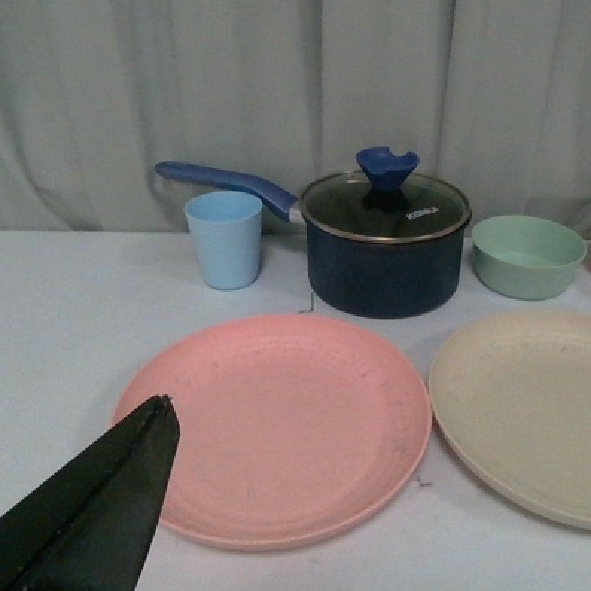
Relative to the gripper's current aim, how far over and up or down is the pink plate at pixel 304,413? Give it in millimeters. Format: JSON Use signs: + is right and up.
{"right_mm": -45, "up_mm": -251}

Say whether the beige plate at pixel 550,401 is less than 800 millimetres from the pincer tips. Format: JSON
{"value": true}

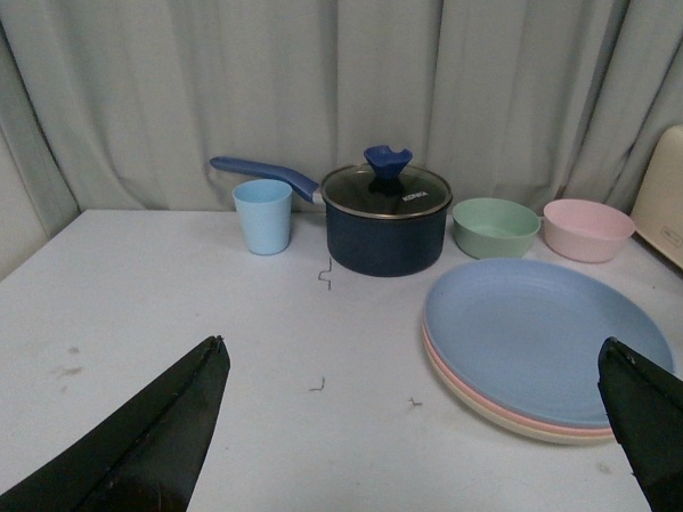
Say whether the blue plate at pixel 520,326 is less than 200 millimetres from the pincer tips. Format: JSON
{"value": false}

